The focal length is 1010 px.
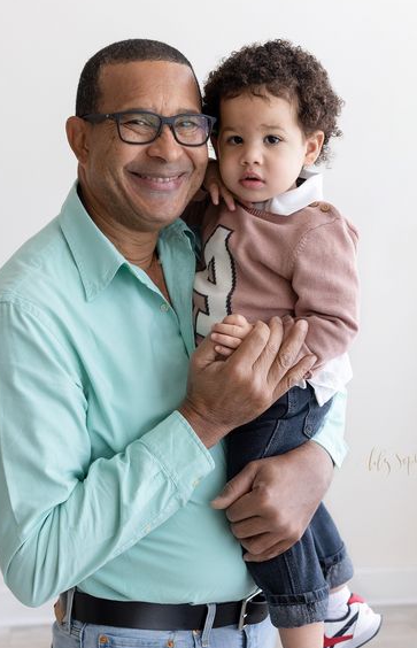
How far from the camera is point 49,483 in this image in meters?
1.26

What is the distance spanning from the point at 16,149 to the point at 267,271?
1802 mm

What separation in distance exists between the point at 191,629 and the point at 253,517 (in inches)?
7.2

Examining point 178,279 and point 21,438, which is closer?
point 21,438

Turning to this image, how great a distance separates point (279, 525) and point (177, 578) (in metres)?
0.17

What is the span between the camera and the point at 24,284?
1.31 m

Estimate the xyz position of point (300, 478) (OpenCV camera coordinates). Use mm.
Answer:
(138, 233, 1520)

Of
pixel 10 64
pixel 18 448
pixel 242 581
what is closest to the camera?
pixel 18 448

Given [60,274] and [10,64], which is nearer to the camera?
[60,274]

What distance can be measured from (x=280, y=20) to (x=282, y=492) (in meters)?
2.17

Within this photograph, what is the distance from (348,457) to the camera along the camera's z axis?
11.6 feet

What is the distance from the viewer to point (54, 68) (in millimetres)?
3192

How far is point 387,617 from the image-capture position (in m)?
3.54

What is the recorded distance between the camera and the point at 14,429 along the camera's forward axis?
1254 mm

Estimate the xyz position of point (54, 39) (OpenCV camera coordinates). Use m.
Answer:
(-0.48, -0.89, 3.17)

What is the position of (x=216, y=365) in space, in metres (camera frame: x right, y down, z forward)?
(0.01, 0.06, 1.37)

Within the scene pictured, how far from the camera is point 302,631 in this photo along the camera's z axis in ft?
5.38

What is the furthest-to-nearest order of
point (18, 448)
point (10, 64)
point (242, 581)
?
point (10, 64), point (242, 581), point (18, 448)

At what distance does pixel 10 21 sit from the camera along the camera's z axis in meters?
3.15

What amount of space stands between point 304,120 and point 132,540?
763 mm

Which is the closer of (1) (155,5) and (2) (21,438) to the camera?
(2) (21,438)

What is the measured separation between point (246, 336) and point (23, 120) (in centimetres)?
199

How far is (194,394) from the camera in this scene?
53.4 inches
